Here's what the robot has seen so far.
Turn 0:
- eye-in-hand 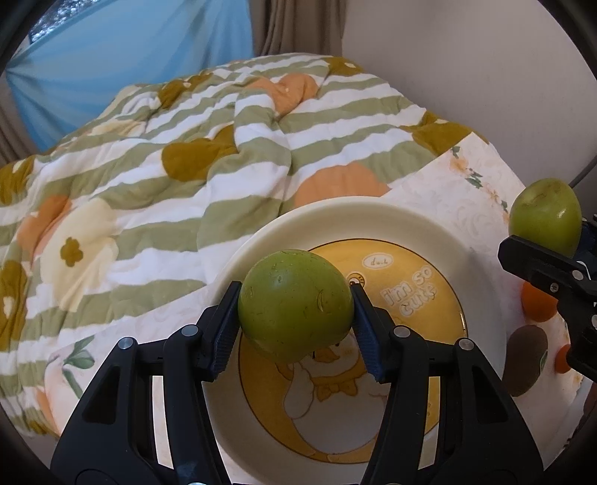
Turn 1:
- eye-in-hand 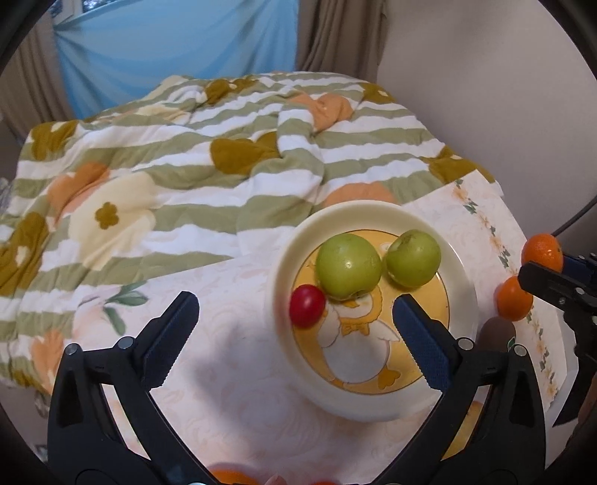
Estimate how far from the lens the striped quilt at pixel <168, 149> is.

I'd estimate 0.532 meters.

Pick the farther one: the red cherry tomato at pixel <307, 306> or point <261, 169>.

point <261, 169>

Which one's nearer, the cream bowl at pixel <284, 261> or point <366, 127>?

Going with the cream bowl at pixel <284, 261>.

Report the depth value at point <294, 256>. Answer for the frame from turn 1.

Roughly 0.195 meters.

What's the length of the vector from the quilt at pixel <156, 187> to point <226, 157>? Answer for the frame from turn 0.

approx 0.171 meters

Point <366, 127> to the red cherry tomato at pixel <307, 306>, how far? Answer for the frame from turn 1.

Roughly 0.694 meters in a straight line.

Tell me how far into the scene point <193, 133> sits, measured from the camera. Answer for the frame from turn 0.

Close to 0.533 meters.

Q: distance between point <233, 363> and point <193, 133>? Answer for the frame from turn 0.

Best guess: 0.584 meters.

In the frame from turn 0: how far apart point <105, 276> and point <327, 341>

The distance is about 0.464 meters.

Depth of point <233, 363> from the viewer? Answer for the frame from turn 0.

The camera is 0.117 meters from point <233, 363>.

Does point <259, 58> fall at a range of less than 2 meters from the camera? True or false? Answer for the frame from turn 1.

true

